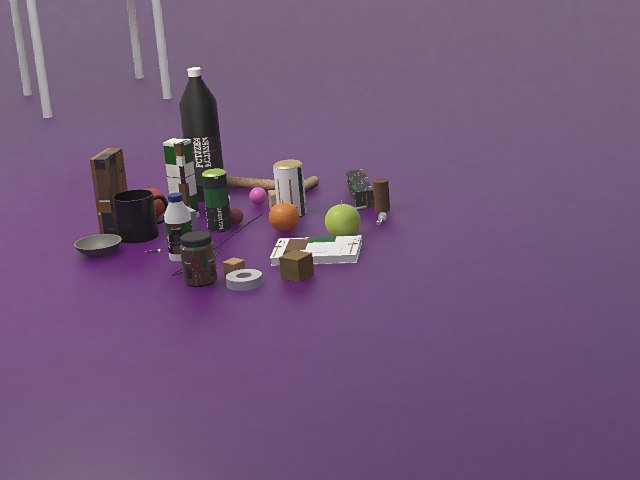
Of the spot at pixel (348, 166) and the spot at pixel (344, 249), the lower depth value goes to the spot at pixel (344, 249).
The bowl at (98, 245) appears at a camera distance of 310 centimetres.
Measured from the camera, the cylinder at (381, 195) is 317 centimetres away.
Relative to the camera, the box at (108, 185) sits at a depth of 315 centimetres.
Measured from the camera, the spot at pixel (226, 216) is 314 centimetres away.
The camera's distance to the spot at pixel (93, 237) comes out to 311 centimetres.
